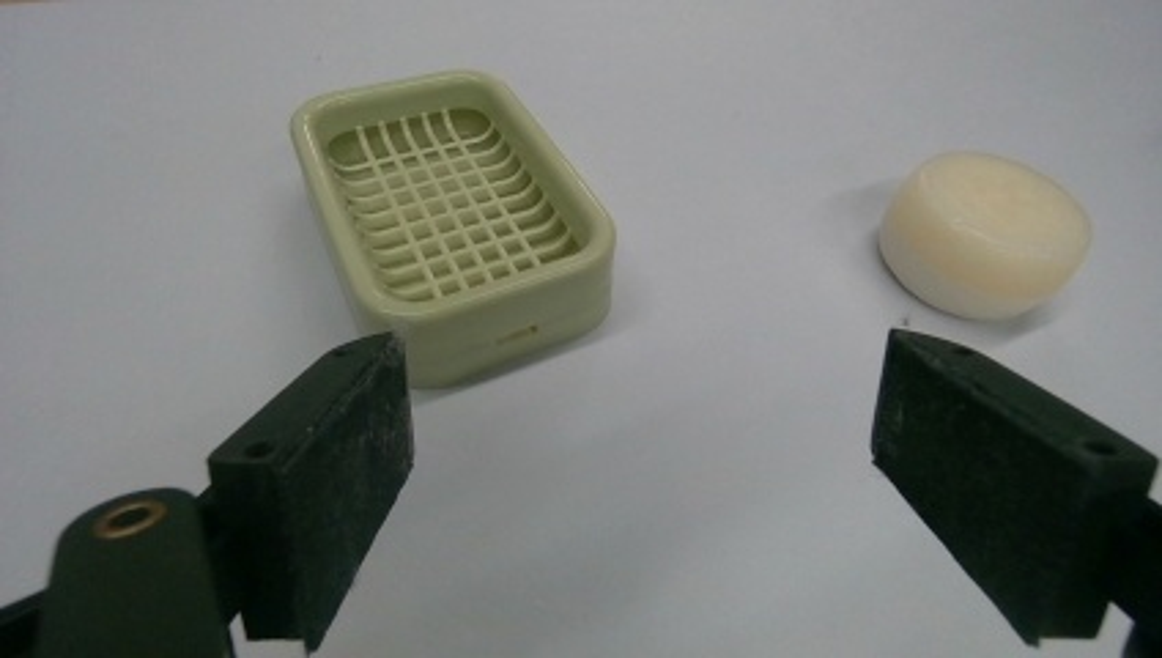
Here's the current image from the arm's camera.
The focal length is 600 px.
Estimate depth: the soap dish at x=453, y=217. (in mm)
210 millimeters
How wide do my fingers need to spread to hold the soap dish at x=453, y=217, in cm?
8.3 centimeters
